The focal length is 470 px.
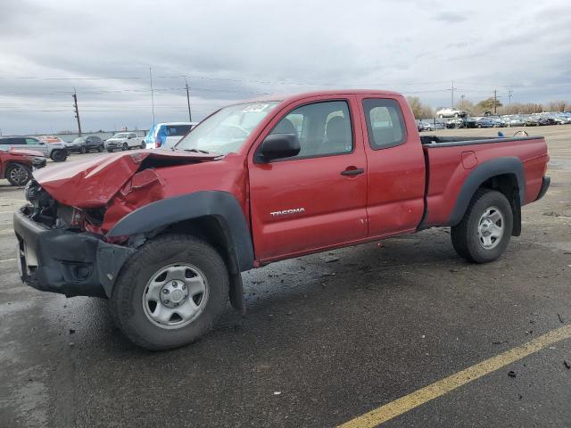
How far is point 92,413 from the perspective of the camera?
9.00ft

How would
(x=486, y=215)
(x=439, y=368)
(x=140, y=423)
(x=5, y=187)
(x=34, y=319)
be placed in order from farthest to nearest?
(x=5, y=187)
(x=486, y=215)
(x=34, y=319)
(x=439, y=368)
(x=140, y=423)

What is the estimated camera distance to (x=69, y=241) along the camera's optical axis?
3166 mm

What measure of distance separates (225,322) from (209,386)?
1.03 metres

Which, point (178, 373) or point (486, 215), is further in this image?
point (486, 215)

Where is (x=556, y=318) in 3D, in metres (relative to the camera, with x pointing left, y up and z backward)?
(-2.23, -0.86, -3.88)

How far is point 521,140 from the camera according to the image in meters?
5.43

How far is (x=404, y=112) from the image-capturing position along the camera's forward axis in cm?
474

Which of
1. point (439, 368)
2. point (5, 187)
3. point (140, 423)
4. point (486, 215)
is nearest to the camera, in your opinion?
point (140, 423)

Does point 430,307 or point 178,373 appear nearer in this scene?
point 178,373

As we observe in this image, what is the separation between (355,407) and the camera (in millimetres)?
2744

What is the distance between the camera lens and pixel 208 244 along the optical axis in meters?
3.54

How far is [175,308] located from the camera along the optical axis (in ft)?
11.3

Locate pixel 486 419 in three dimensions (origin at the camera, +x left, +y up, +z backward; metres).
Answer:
(-1.11, -1.13, -2.59)

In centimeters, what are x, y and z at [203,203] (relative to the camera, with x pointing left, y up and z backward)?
(59, 7, -340)

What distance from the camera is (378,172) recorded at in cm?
433

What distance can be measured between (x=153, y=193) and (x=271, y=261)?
46.6 inches

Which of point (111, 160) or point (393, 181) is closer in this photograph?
point (111, 160)

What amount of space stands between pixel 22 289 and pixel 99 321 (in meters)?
1.48

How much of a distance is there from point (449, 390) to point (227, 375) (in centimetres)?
142

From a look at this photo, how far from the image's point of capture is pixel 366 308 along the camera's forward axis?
420 cm

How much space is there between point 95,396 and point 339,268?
3168 mm

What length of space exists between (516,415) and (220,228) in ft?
7.38
